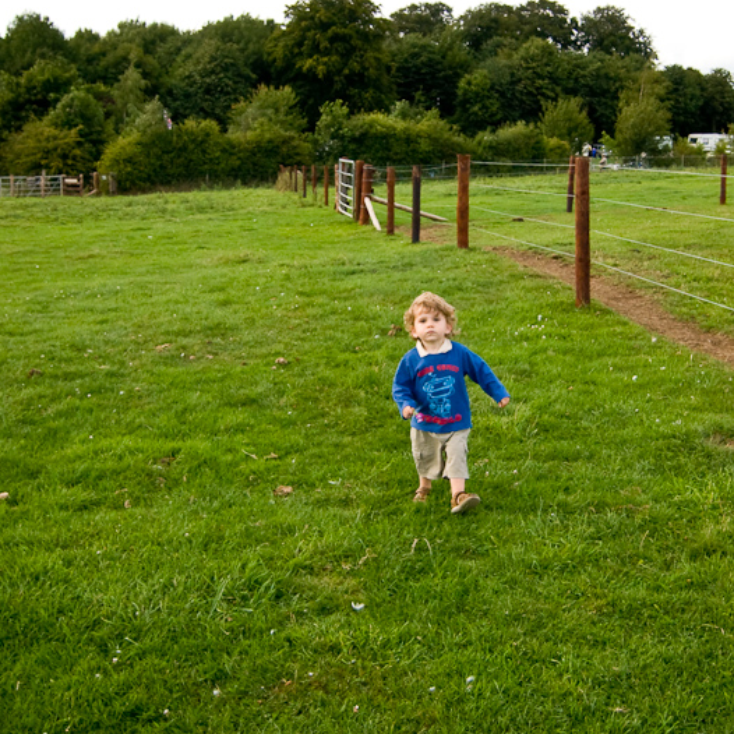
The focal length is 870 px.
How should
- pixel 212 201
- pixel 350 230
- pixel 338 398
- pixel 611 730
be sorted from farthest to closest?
pixel 212 201 → pixel 350 230 → pixel 338 398 → pixel 611 730

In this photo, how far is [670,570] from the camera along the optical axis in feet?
14.4

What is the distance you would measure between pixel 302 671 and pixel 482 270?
9.11 metres

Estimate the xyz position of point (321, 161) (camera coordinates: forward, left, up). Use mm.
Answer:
(42581, 2220, 10176)

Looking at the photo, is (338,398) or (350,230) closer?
(338,398)

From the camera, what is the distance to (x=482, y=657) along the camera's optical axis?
3.82m

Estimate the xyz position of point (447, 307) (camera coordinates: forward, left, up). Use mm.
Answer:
(5460, -511, 378)

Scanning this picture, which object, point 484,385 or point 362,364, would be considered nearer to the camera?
point 484,385

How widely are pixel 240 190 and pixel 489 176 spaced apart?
490 inches

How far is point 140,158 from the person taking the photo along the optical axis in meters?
40.5

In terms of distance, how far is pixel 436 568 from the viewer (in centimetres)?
461

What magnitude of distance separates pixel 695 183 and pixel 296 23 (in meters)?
45.9

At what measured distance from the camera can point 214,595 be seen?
14.7 ft

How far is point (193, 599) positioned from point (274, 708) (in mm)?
961

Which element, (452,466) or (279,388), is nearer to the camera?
(452,466)

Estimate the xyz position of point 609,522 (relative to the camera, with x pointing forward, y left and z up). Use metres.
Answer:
(4.92, -1.39, -0.89)

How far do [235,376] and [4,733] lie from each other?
489 centimetres

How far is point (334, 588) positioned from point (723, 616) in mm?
1899

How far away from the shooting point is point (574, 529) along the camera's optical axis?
4.87 metres

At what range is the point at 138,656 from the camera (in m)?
4.04

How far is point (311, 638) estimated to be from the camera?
13.4 ft

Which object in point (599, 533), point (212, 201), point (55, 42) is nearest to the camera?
point (599, 533)

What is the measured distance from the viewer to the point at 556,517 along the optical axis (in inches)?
198
